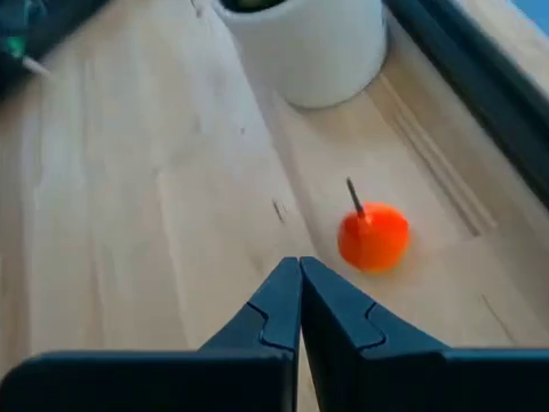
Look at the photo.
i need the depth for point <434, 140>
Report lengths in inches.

7.3

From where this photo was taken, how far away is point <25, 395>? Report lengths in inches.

1.3

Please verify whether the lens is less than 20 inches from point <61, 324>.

Yes.

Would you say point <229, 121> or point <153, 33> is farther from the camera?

point <153, 33>

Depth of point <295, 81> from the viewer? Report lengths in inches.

7.8

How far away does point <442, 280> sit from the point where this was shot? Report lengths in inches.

6.4

